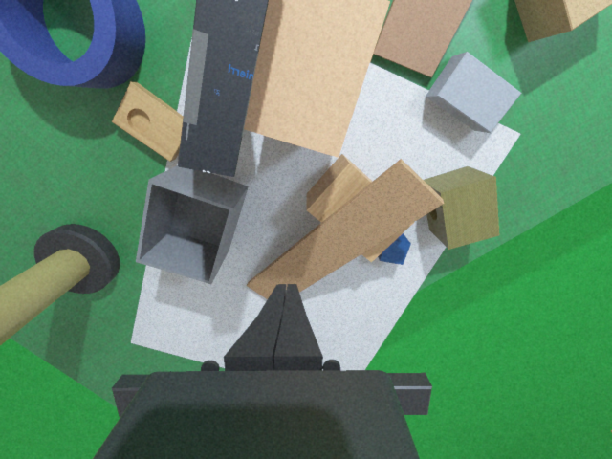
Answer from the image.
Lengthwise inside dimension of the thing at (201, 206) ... 0.082 m
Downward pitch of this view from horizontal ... 66 deg
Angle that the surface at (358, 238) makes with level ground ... 22 deg
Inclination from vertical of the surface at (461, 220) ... 90 deg
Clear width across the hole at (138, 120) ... 0.023 m
